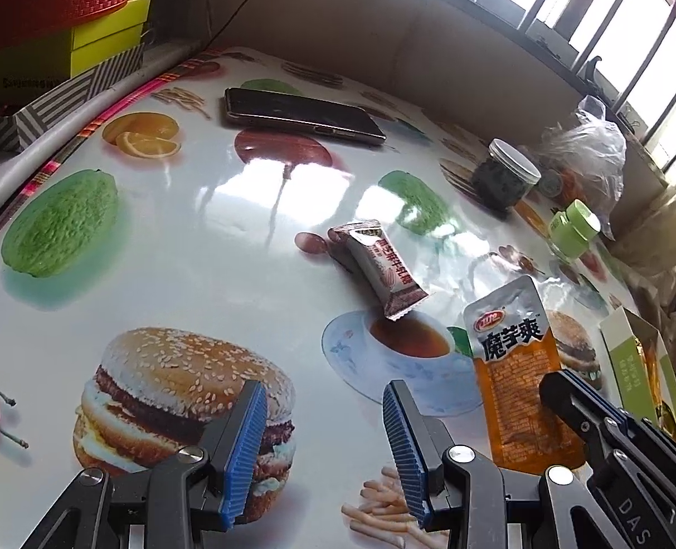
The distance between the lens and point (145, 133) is 22.6 cm.
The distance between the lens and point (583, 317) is 29.8 cm.
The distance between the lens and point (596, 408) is 11.9 cm.
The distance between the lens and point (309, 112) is 31.5 cm.
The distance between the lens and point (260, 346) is 15.4 cm.
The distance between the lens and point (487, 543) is 4.4 cm.
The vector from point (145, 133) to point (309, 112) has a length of 15.9 cm.
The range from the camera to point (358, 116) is 35.1 cm.
